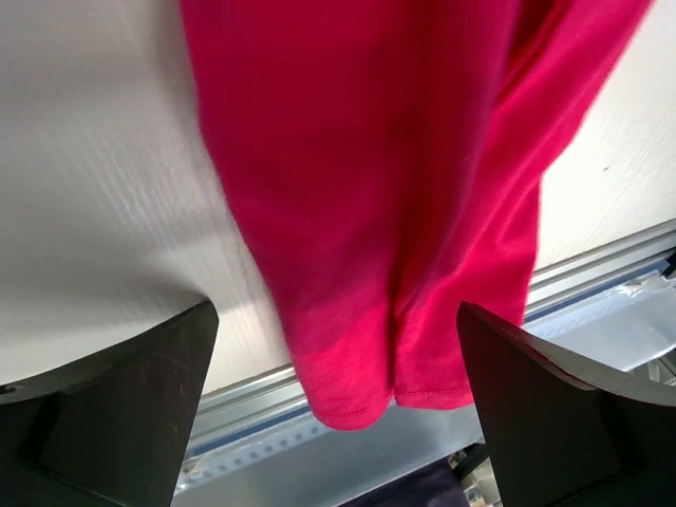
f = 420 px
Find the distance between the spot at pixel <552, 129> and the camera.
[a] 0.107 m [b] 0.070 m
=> [a] 0.107 m
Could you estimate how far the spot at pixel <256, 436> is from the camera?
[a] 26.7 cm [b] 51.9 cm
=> [a] 26.7 cm
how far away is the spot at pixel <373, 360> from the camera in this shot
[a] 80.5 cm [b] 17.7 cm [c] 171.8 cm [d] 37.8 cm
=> [b] 17.7 cm
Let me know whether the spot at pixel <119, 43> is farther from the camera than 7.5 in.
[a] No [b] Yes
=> [a] No
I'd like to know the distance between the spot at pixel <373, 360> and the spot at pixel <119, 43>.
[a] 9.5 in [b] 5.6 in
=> [b] 5.6 in
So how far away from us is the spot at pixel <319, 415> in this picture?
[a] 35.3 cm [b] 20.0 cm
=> [b] 20.0 cm
